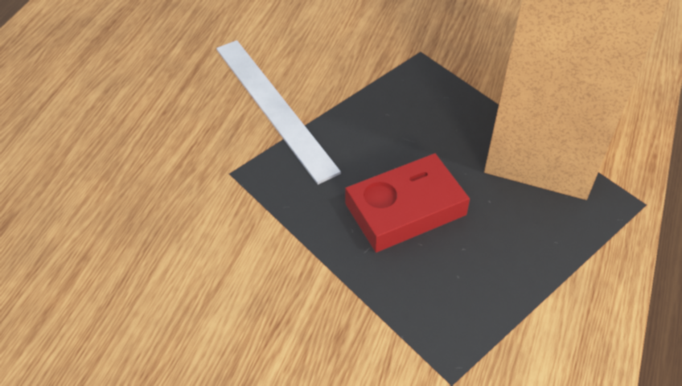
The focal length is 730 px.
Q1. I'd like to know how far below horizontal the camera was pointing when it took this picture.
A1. ~51 deg

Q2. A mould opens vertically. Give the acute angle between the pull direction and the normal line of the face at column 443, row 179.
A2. ~0 deg

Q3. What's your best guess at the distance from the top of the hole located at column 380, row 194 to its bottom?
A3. ~0.6 centimeters

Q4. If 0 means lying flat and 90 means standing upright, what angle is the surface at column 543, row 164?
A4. ~90 deg

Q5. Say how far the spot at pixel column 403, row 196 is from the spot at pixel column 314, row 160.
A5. ~10.3 centimeters

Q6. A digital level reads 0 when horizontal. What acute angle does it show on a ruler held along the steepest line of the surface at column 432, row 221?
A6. ~90 deg

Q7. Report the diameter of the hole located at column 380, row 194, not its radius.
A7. ~3.0 centimeters

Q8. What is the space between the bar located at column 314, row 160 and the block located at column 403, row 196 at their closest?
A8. ~3.4 centimeters

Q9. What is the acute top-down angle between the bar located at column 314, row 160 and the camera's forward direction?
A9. ~30 deg

